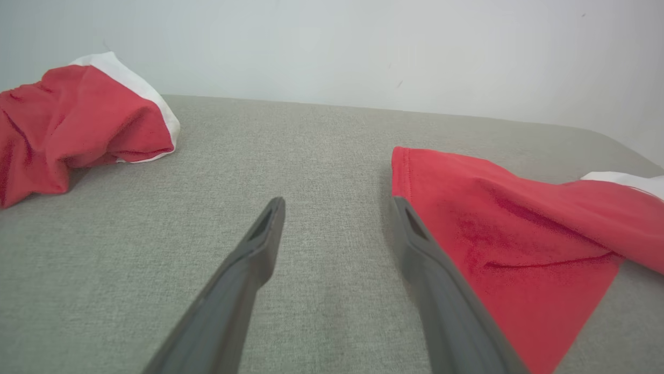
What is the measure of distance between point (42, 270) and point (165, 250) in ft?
0.264

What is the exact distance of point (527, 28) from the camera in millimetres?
562

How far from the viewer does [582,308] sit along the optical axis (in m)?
0.192

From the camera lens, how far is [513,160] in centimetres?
34.5

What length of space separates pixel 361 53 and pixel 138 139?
46.7 centimetres

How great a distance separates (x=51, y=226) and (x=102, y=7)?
49.5 cm

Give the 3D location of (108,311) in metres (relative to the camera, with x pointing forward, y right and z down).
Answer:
(0.154, -0.139, 0.077)

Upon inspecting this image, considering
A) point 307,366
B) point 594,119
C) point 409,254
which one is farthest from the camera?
point 594,119

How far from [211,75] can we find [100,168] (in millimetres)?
384

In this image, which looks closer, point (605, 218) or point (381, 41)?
point (605, 218)

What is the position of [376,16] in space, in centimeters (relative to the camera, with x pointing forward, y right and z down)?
(52.5, 8.8, -33.5)

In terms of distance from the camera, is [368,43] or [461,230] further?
[368,43]

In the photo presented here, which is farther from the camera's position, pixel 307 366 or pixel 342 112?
pixel 342 112

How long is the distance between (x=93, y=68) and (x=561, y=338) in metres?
0.438

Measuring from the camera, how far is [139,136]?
235 millimetres

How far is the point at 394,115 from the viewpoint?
42.5 centimetres

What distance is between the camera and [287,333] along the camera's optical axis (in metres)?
0.157

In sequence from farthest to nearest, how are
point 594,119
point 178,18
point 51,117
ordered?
point 594,119
point 178,18
point 51,117

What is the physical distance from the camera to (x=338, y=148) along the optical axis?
1.013ft

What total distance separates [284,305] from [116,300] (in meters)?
0.106

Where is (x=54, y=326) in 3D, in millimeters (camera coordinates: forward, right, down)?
(145, -167, 83)

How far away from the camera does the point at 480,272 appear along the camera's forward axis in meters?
0.197

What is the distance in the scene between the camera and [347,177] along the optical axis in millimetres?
267
